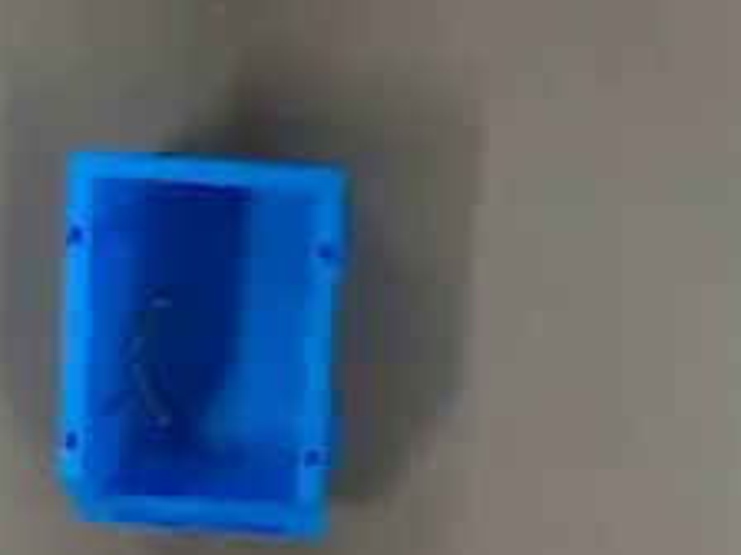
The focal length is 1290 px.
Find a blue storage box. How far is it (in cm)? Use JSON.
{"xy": [206, 262], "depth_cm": 60.7}
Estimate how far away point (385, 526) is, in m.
0.625
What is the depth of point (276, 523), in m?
0.580
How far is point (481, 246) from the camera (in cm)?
60.6
